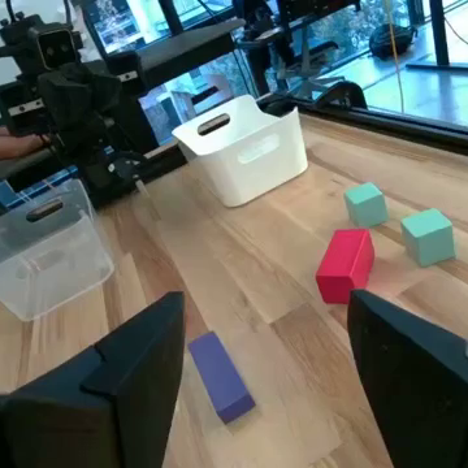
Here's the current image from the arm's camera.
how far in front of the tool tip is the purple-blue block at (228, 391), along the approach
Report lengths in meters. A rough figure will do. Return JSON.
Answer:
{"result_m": 0.13}
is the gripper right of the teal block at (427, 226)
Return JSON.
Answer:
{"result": false}
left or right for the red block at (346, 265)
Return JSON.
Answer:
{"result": "right"}
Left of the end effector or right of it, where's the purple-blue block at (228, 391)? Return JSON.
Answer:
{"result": "left"}
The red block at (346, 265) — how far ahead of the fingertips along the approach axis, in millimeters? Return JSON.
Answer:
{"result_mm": 197}
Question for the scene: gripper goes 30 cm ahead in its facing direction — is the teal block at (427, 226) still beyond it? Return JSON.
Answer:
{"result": false}
